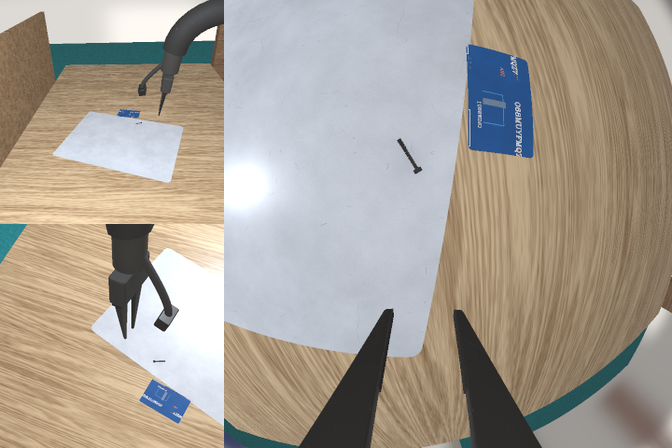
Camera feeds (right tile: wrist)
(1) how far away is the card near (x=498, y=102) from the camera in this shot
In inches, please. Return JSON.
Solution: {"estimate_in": 5.3}
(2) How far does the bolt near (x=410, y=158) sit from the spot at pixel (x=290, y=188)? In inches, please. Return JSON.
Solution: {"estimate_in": 3.2}
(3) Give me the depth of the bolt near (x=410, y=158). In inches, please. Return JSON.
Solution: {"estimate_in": 4.9}
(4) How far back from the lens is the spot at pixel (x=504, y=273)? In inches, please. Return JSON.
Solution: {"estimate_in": 6.5}
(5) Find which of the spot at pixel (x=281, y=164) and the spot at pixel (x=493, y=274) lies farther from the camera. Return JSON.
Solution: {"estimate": "spot at pixel (x=493, y=274)"}
